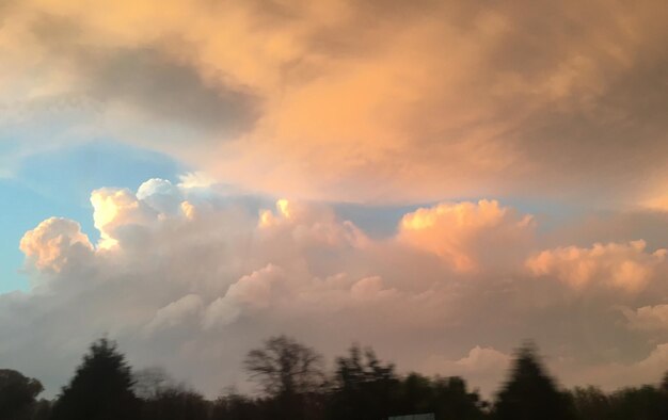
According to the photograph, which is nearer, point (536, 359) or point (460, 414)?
point (536, 359)

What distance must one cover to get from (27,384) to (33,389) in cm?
95

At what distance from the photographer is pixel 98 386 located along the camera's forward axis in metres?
47.2

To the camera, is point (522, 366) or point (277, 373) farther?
point (277, 373)

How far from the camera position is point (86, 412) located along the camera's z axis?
45.2 m

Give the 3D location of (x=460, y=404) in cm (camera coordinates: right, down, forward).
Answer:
(816, 1257, 3872)

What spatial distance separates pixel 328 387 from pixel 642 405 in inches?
924

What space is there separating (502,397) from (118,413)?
29.8 m

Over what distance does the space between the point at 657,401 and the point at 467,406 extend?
11.7 m

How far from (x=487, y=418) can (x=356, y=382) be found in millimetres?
13833

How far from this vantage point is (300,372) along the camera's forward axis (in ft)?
161

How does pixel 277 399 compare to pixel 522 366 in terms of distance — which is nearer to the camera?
pixel 522 366

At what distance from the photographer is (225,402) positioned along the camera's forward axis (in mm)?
52031

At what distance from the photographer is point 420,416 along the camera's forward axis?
36812mm

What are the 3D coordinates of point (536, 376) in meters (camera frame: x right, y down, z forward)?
(10.13, 8.36, 30.03)

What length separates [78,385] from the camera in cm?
4694

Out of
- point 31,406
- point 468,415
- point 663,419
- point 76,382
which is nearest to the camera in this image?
point 663,419

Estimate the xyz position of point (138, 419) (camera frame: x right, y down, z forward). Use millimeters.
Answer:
(-15357, 16445, 47031)

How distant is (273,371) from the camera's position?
49094 mm

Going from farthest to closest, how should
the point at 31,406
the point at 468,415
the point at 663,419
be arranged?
the point at 31,406 → the point at 468,415 → the point at 663,419

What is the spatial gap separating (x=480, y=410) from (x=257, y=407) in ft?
63.1

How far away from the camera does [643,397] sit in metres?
30.8

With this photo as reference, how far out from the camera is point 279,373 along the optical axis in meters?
49.0
